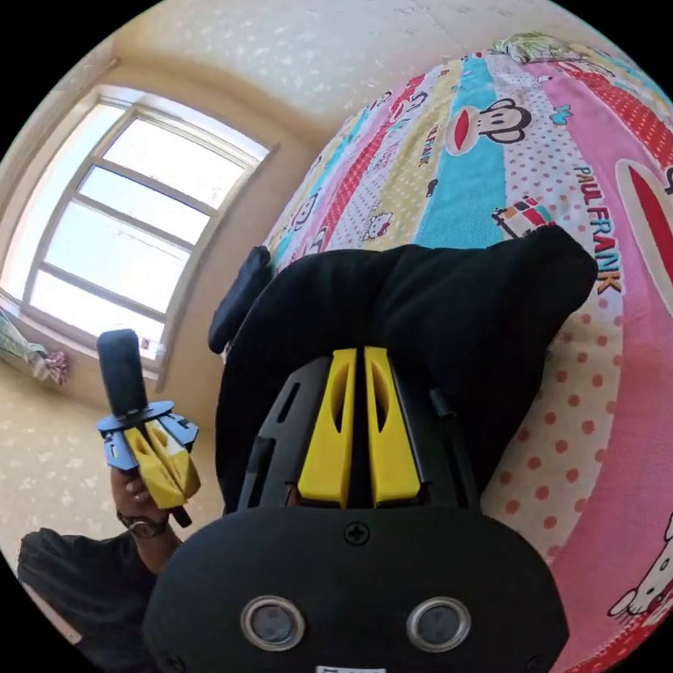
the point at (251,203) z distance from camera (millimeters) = 1382
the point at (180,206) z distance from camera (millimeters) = 1302
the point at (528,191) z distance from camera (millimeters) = 165
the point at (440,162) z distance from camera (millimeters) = 292
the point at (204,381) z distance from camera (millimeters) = 1440
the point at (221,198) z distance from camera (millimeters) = 1454
